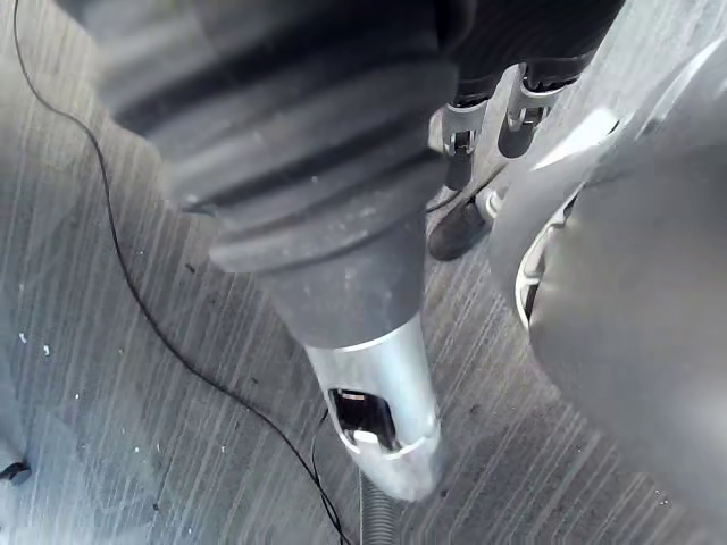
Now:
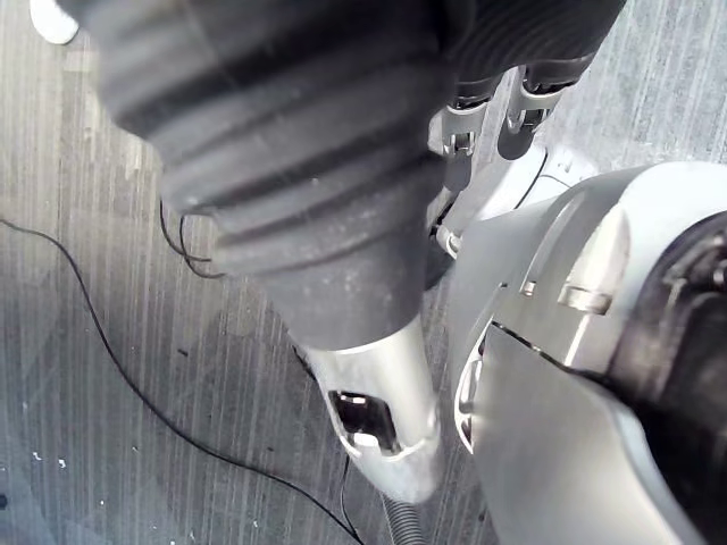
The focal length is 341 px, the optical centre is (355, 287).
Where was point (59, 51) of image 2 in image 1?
out of view
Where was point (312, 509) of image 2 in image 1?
[282, 446]
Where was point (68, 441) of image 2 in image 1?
[57, 329]
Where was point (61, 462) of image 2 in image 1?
[46, 349]
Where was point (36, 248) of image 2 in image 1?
[67, 132]
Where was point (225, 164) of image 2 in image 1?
on the gripper
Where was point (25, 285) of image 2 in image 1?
[48, 167]
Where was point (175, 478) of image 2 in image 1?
[155, 388]
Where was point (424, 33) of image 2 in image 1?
on the gripper
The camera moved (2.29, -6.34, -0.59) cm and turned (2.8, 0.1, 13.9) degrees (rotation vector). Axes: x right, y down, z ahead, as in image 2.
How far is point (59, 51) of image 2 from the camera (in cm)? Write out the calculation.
Match in image 1: out of view, so can't triangulate
Depth by eye ≈ 78.8 cm
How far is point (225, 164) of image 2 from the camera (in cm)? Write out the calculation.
Match in image 1: it moves with the camera, so can't triangulate
Depth by eye ≈ 4.8 cm
